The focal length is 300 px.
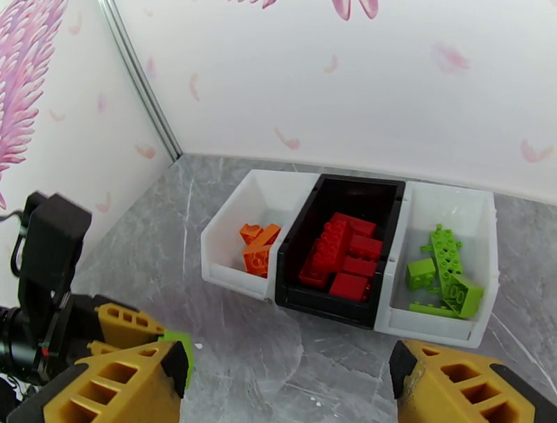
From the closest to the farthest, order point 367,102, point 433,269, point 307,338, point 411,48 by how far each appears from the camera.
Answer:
1. point 433,269
2. point 307,338
3. point 411,48
4. point 367,102

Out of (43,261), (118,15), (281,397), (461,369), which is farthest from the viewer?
(118,15)

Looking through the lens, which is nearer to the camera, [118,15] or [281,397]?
[281,397]

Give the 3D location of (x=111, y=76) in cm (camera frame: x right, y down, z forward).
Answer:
(-46.8, -36.8, 60.5)

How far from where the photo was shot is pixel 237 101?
59.1 cm

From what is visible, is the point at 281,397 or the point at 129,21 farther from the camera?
the point at 129,21

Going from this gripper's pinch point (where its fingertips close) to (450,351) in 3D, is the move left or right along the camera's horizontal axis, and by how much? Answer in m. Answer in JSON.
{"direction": "right", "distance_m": 0.050}

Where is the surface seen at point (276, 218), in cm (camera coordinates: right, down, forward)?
(-1.4, 0.8, 48.3)

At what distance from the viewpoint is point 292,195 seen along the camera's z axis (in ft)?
1.495

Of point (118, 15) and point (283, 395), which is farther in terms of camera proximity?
point (118, 15)

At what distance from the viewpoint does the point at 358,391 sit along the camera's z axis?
25.7 centimetres

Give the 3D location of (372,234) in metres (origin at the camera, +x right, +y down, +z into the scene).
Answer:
(0.114, 0.027, 0.371)

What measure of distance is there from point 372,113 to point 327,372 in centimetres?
39.6

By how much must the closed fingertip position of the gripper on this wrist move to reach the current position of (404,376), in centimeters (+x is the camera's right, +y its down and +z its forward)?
(3.6, 0.4, -1.3)

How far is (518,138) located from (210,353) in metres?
0.549

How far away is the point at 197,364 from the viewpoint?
326 mm

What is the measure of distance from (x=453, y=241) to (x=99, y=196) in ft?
2.595

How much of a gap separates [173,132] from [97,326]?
732mm

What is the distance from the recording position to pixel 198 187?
63.1cm

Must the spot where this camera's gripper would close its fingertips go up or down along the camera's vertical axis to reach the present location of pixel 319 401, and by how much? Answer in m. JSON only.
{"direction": "down", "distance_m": 0.151}

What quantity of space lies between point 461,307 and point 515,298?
11.0 centimetres

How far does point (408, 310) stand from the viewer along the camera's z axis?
0.274m

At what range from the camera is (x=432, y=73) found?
35.1cm

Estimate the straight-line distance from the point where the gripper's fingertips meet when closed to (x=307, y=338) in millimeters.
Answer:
253

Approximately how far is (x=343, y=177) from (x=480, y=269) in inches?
8.50

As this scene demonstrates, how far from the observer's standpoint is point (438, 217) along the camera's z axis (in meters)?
0.349

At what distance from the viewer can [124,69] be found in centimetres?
63.2
